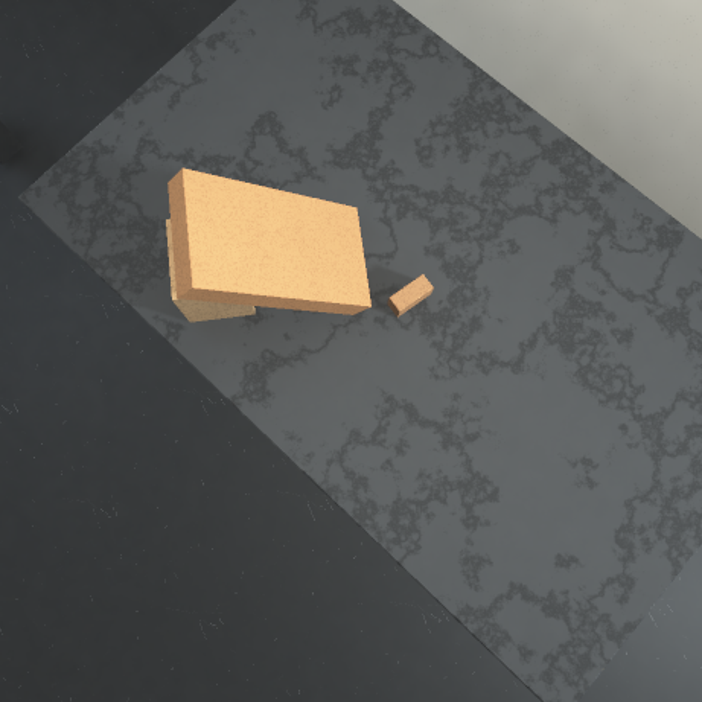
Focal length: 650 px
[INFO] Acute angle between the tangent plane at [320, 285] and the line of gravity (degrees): 52
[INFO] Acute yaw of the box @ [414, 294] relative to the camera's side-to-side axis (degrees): 36
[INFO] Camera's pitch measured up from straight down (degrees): 12
